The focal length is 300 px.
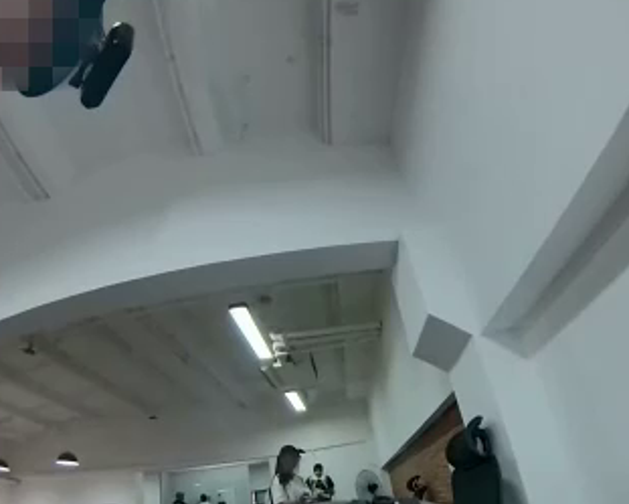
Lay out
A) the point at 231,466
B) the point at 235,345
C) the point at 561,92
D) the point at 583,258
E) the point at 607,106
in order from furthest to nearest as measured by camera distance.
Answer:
the point at 231,466
the point at 235,345
the point at 583,258
the point at 561,92
the point at 607,106

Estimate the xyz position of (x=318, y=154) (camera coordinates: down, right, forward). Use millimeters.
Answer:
(-686, 16, 2259)

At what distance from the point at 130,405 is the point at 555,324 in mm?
7280

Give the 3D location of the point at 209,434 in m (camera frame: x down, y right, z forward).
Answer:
(3.556, -2.366, 5.592)

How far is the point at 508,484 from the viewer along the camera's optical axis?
720 mm

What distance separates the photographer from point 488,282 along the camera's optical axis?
3.309ft

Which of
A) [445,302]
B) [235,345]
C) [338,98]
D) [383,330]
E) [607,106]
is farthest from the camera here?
[235,345]

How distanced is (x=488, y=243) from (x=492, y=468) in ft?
2.578

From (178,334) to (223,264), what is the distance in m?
3.466

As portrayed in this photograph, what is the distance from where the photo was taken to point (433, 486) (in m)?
2.175

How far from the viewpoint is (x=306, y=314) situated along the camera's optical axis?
3.983 m

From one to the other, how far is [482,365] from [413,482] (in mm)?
2546

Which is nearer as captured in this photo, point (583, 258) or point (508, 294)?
point (583, 258)

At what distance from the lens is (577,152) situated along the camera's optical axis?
0.563m

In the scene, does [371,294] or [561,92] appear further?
[371,294]

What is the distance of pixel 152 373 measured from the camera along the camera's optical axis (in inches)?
203.36

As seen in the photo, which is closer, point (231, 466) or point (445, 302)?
point (445, 302)

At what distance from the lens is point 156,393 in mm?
5672

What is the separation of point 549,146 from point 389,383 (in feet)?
10.927

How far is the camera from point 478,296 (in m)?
1.082

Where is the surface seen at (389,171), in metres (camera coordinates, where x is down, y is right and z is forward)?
(-0.557, 0.480, 2.077)

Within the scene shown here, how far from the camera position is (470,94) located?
1.071 meters

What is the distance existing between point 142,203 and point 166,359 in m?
3.715
